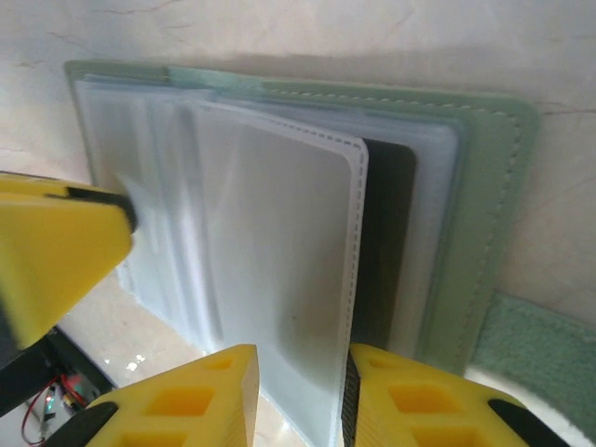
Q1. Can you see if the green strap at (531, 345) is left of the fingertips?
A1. no

